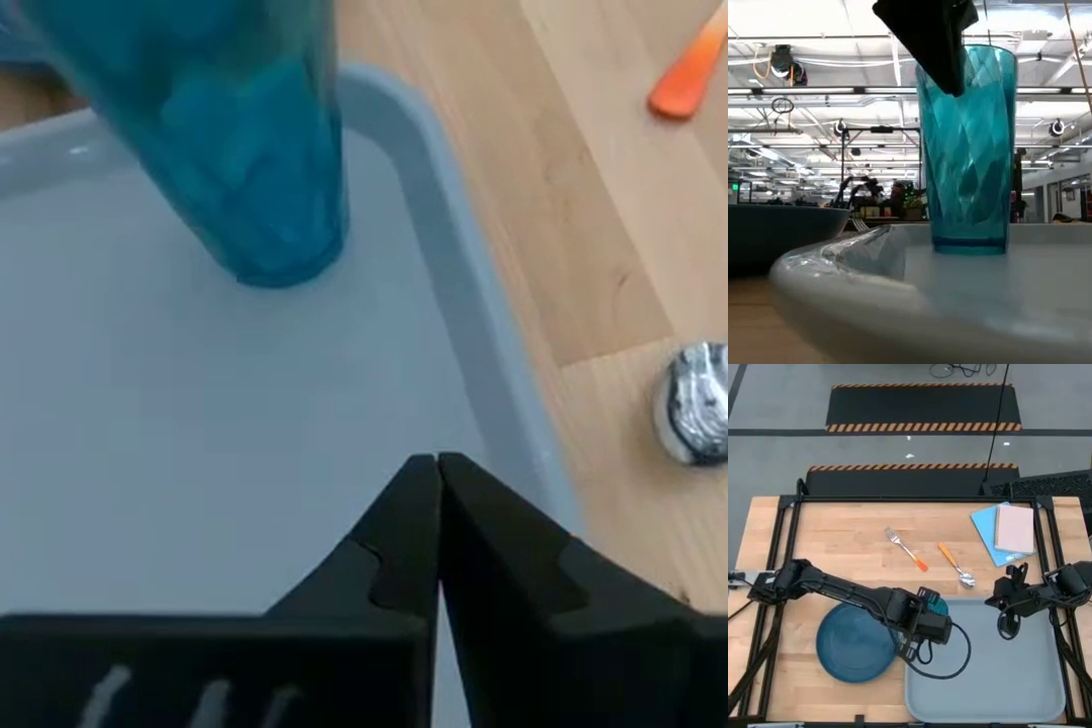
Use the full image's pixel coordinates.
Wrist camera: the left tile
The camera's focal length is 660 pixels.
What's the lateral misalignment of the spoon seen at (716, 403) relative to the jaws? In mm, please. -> right 109 mm
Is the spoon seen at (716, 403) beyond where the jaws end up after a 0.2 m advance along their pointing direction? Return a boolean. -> false
